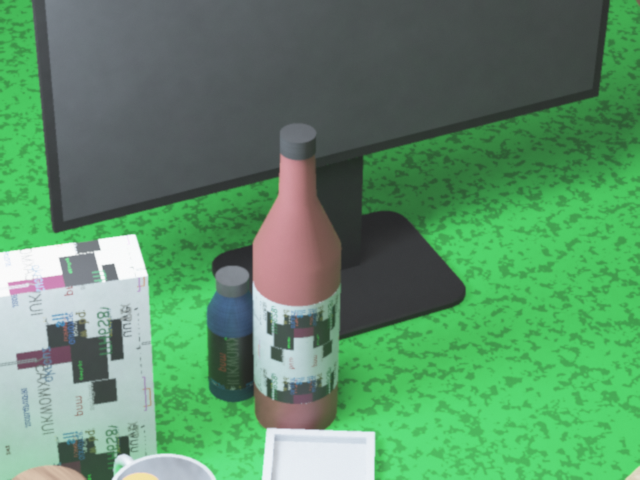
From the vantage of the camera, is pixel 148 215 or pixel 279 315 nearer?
pixel 279 315

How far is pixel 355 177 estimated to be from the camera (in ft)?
5.832

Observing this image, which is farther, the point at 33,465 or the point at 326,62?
the point at 326,62

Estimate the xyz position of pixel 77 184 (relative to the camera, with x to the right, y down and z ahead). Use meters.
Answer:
(-0.215, -0.049, 1.624)

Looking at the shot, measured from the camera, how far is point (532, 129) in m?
2.073

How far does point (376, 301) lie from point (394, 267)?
59 millimetres

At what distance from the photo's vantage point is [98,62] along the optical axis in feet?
5.132

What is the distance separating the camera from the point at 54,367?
1.511 m

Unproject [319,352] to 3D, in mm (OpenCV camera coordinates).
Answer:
(0, 98, 1599)

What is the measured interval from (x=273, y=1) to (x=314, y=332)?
29.3 centimetres

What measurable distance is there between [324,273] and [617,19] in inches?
34.35

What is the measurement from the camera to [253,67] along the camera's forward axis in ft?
5.377

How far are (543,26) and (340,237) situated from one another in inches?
11.25

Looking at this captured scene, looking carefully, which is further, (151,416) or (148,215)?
(148,215)

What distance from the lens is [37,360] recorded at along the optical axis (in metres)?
1.503

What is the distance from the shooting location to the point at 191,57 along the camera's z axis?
160.4 cm

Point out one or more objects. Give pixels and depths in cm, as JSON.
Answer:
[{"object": "monitor", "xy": [274, 66], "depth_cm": 164.9}]

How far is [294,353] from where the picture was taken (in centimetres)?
159.2
